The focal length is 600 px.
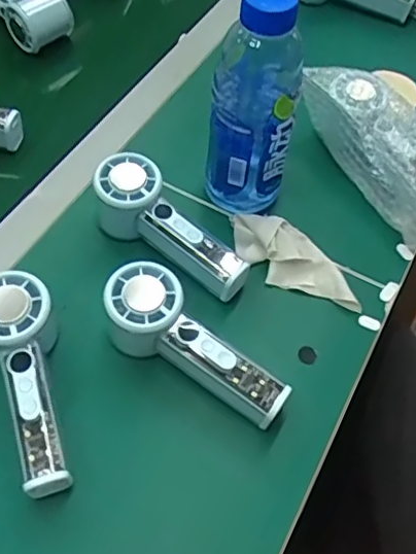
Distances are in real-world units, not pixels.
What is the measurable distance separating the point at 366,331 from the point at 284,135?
6.93 inches

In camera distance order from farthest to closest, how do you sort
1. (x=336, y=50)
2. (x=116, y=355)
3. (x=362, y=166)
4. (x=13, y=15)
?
(x=336, y=50)
(x=13, y=15)
(x=362, y=166)
(x=116, y=355)

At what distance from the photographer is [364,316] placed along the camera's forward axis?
20.02 inches

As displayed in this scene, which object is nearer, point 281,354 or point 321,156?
point 281,354

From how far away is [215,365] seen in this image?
441 millimetres

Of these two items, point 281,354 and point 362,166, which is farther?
point 362,166

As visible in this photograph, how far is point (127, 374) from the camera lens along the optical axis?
18.50 inches

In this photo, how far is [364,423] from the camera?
61.6 cm

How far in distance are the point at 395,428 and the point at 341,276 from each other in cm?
18.4

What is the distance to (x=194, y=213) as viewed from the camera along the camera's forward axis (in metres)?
0.57

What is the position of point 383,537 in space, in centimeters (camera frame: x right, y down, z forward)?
(16.6, 24.5, 59.1)

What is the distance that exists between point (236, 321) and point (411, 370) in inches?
9.10

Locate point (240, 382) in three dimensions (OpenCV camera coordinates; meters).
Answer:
(0.023, 0.076, 0.441)

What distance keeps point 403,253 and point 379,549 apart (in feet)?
0.93

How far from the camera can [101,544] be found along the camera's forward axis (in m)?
0.43

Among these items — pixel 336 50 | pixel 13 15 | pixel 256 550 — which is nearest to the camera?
pixel 256 550

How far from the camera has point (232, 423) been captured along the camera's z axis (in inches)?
18.07

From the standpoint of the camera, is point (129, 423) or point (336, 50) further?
point (336, 50)

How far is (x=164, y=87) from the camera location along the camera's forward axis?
2.409 ft

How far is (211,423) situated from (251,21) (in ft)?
0.96

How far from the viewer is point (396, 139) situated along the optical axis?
0.54 meters

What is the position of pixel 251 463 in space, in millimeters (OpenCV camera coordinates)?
(32, 136, 450)

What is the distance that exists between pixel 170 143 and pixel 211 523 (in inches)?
14.22
